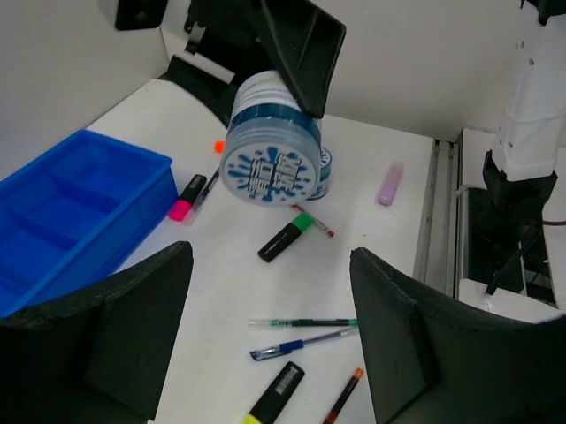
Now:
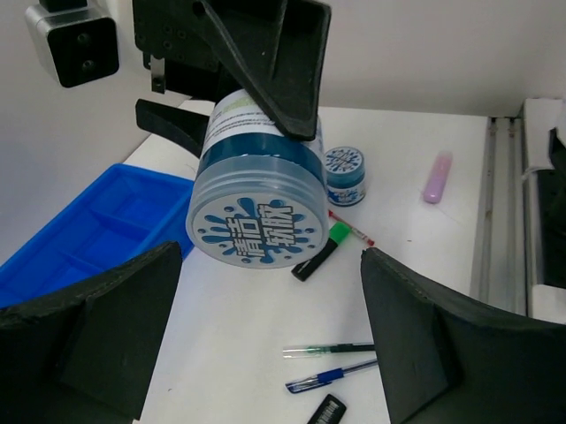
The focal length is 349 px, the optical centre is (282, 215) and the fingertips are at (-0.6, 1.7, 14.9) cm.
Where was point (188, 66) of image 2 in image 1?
[224, 40]
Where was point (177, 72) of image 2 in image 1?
[211, 42]
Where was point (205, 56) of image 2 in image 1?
[241, 36]
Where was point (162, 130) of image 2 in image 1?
[187, 85]
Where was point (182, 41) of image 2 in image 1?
[227, 19]
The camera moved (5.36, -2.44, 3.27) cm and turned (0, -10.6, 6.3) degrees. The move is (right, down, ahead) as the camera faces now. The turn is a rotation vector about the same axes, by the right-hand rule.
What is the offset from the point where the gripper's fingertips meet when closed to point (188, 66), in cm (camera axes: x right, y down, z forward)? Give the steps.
Match in image 1: (224, 40)
Lens distortion: small
Corrected for the turn = (224, 40) rotated by (0, 10.6, -6.3) degrees = (271, 47)
Parallax in x = 271 − 188 = 83 px
Pixels from centre = 271 − 282 = -11 px
Depth = (focal length × move right − pixels from centre × move ahead) ÷ parallax = (349 × 5.36 − (-11) × 3.27) ÷ 83 = (1870.64 − (-35.97)) ÷ 83 = 1906.61 ÷ 83 = 23.0 cm
Right of the camera = (x − centre x) × depth ÷ focal length = (188 − 282) × 23.0 ÷ 349 = -6.2 cm
Down from the camera = (y − centre y) × depth ÷ focal length = (66 − 215) × 23.0 ÷ 349 = -9.8 cm
Offset = (right, down, depth) − fingertips = (-6.2, -9.8, 23.0) − (-0.6, 1.7, 14.9) = (-5.6, -11.5, 8.1) cm
Would the fingertips close on that exact spot? no
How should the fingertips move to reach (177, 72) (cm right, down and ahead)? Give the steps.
Match in image 1: (211, 42)
Lens distortion: small
Corrected for the turn = (211, 42) rotated by (0, 10.6, -6.3) degrees = (258, 51)
Parallax in x = 258 − 177 = 81 px
Pixels from centre = 258 − 282 = -24 px
Depth = (focal length × move right − pixels from centre × move ahead) ÷ parallax = (349 × 5.36 − (-24) × 3.27) ÷ 81 = (1870.64 − (-78.48)) ÷ 81 = 1949.12 ÷ 81 = 24.1 cm
Right of the camera ≈ -7.4 cm
Down from the camera ≈ -9.9 cm
Offset = (right, down, depth) − fingertips = (-7.4, -9.9, 24.1) − (-0.6, 1.7, 14.9) = (-6.8, -11.6, 9.2) cm
Would the fingertips close on that exact spot? no
